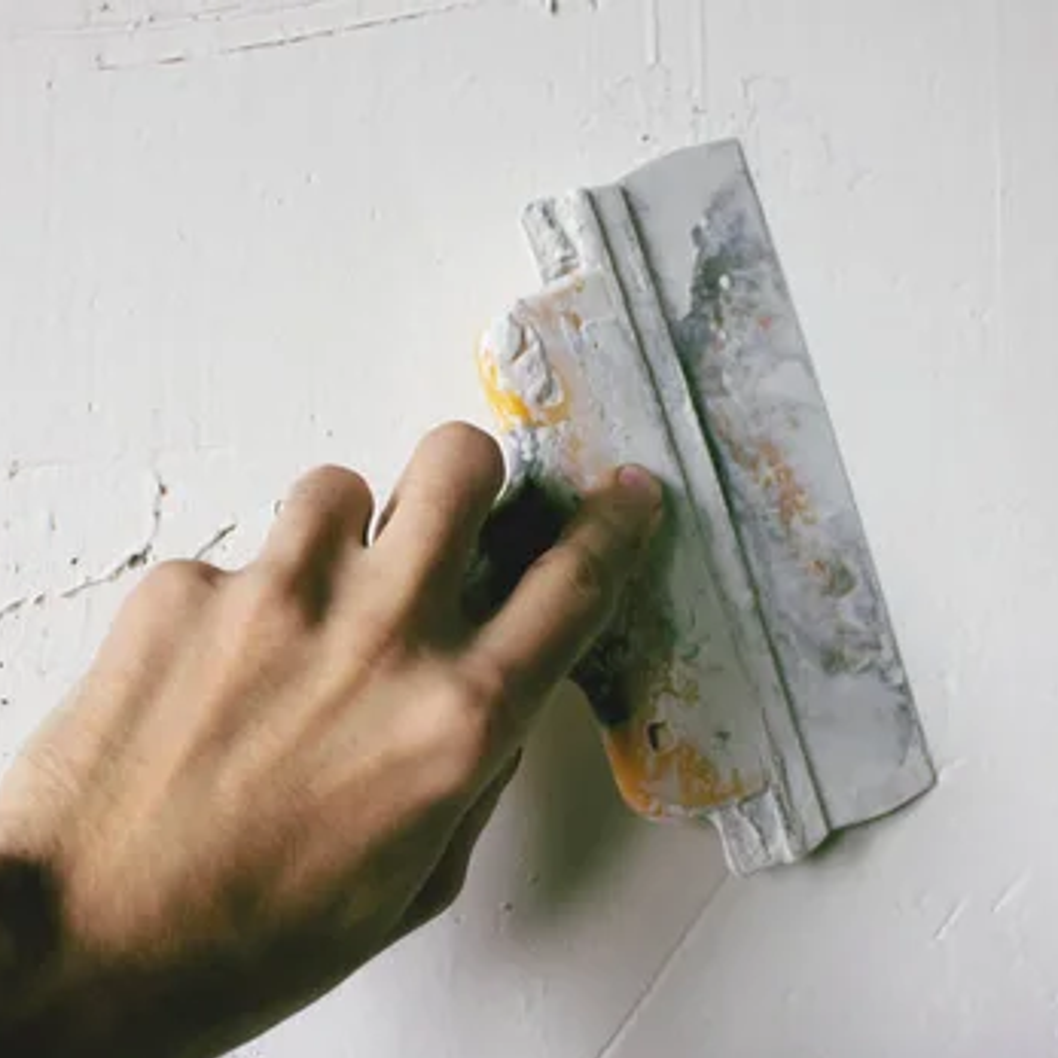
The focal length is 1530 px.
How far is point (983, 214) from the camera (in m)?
0.37
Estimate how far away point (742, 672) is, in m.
0.36
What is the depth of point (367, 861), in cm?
29.5
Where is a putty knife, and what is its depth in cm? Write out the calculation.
Pixel: (742, 519)
Endpoints: (614, 190), (809, 849)
Size in pixels = √((809 − 614)² + (849 − 190)²) = 687 px
Physical size ≈ 16.0 cm
Distance = focal length × physical size / size in pixels = 1530 × 16.0 / 687 = 35.6 cm
